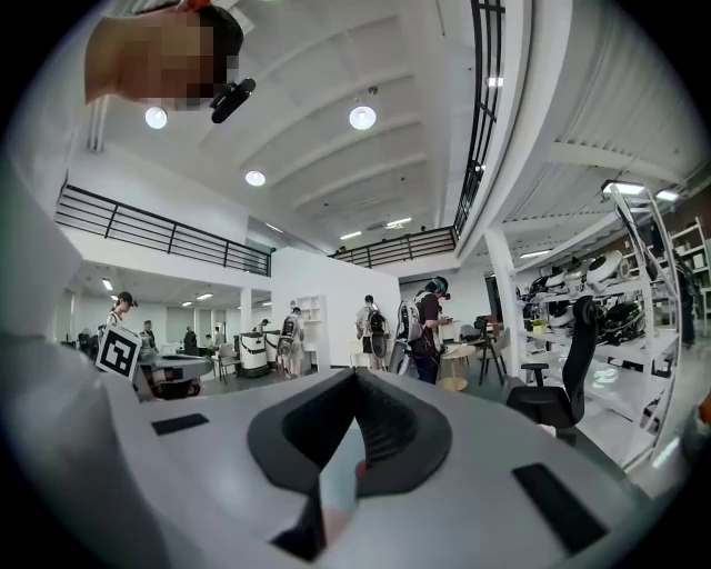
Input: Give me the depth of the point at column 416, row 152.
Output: ~177.7 in
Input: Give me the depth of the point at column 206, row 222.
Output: ~140.8 in
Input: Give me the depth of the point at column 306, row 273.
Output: ~178.3 in
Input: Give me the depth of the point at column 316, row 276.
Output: ~172.9 in
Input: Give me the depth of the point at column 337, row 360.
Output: ~152.1 in
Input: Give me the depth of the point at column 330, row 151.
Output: ~173.2 in
